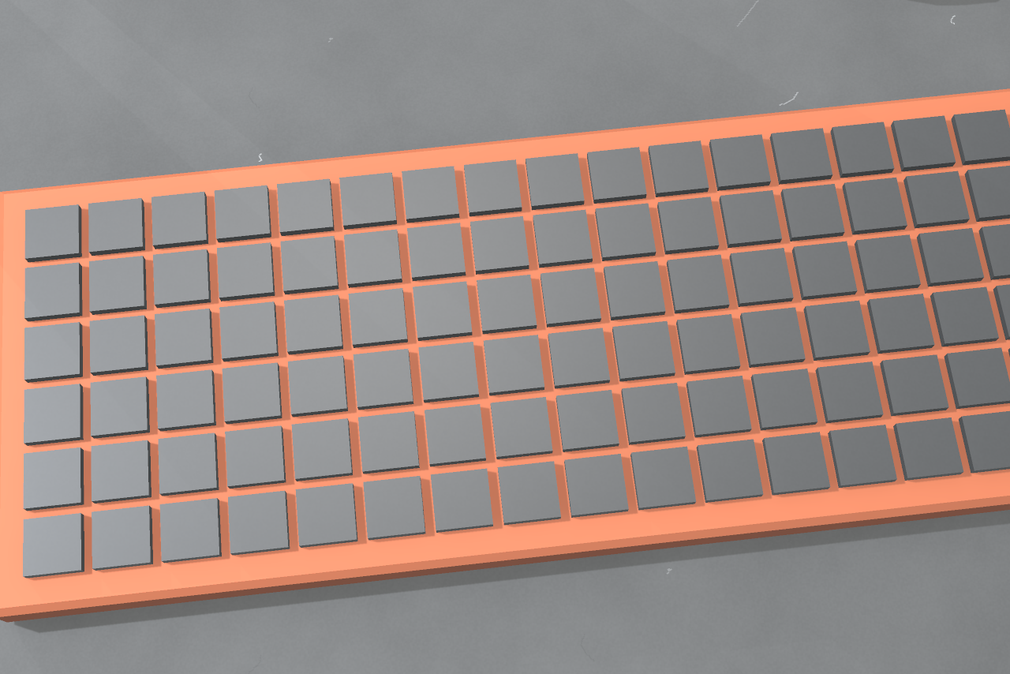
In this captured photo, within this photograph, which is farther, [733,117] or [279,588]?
[733,117]

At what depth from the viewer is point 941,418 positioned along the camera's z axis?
384 mm

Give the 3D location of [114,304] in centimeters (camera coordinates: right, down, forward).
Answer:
(-11.5, -1.0, 39.7)

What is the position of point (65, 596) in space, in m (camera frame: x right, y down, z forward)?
(-0.121, 0.071, 0.372)

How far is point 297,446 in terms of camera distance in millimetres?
382

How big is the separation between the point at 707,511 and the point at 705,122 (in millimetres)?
122

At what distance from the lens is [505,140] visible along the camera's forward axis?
0.419 m

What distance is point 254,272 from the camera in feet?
1.311

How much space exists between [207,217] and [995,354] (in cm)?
23.6

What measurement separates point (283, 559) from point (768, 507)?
136 millimetres

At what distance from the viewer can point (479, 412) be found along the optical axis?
1.264 feet

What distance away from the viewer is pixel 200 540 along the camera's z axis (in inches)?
14.71

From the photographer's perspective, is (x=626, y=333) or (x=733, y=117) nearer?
(x=626, y=333)

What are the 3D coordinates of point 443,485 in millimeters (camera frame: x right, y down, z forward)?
(-17, 42, 378)

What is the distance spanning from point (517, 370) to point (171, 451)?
10.1cm

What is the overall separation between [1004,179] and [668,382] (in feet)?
0.399

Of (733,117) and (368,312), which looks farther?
(733,117)

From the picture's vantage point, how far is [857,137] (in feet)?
1.356

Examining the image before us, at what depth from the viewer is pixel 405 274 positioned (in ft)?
1.321

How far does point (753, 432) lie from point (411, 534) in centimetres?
10.2

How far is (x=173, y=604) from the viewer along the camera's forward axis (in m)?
0.385
